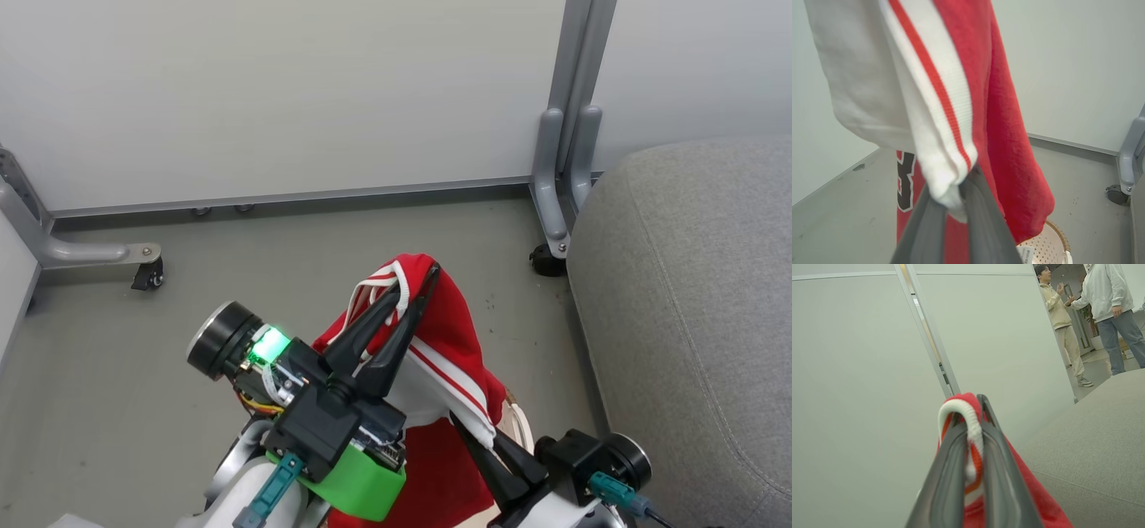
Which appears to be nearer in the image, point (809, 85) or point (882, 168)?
point (809, 85)

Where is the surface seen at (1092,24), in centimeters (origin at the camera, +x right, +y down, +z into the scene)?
(38.8, -33.7, 58.6)

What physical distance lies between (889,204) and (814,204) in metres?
0.310

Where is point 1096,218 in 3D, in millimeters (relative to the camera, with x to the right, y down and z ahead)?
(395, 269, 587)

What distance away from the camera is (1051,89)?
0.737 m

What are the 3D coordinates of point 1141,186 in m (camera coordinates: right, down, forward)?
(0.444, 0.139, 0.490)

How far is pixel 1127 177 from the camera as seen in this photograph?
0.636 meters

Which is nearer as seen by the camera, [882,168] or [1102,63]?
[1102,63]

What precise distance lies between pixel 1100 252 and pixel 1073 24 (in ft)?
2.242

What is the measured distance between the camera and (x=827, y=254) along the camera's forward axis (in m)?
0.491

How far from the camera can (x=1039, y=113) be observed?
806 mm

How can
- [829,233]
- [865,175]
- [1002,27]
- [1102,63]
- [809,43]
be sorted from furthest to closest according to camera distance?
1. [865,175]
2. [1002,27]
3. [1102,63]
4. [829,233]
5. [809,43]

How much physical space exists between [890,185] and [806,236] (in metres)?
0.318

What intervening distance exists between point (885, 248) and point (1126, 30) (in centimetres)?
97.7

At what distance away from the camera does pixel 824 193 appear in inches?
27.02

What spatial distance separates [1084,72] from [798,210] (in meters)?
1.175

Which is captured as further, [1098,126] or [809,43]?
[1098,126]

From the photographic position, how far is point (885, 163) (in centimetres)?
84.9

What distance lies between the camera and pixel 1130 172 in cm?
65.0

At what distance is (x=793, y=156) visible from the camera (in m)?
0.539

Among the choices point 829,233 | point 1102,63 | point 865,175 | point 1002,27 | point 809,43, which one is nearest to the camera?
point 809,43

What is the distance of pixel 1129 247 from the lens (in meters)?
0.510

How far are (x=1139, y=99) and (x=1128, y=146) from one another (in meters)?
0.172
